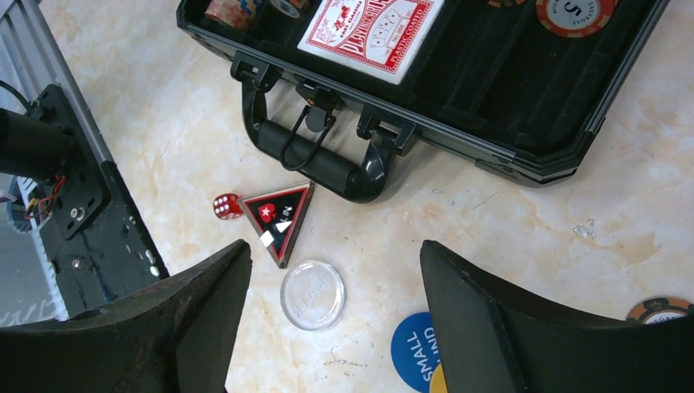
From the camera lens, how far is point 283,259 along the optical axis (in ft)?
0.870

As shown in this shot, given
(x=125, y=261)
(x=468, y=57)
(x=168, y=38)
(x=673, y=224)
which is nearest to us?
(x=673, y=224)

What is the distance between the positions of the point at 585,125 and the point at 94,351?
0.198 metres

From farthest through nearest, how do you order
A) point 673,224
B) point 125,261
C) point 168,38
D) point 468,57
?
1. point 168,38
2. point 125,261
3. point 468,57
4. point 673,224

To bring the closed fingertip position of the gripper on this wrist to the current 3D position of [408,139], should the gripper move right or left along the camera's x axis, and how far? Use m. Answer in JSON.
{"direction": "right", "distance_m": 0.039}

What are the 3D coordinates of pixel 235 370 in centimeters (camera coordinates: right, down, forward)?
(-8.7, 13.3, 27.2)

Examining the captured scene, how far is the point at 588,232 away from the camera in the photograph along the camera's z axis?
0.658 ft

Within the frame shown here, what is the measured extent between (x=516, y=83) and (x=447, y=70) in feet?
0.145

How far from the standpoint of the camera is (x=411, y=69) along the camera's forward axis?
231 mm

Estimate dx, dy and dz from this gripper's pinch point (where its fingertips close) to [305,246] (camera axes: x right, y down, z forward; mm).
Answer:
(-27, 16, 118)

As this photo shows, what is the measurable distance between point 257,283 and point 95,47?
37.0 centimetres

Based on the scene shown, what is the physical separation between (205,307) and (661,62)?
26.6 centimetres

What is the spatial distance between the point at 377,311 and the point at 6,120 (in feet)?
1.277

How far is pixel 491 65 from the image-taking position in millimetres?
223

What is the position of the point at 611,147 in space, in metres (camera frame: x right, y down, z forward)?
(0.154, -0.030, 0.203)

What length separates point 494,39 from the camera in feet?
0.745

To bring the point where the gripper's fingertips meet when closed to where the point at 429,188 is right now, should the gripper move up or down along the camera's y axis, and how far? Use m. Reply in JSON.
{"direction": "up", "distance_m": 0.027}

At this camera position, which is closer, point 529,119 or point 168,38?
point 529,119

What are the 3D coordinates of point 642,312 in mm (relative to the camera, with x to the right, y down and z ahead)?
(155, 60, 184)

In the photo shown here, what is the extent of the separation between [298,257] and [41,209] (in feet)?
1.074

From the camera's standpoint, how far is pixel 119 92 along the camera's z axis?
0.388 m

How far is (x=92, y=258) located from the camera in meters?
0.349

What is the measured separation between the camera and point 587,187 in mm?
204

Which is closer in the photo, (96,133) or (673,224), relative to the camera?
(673,224)

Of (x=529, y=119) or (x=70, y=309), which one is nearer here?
(x=529, y=119)

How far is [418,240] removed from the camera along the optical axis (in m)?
0.236

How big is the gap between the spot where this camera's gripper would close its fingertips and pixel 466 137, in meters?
0.093
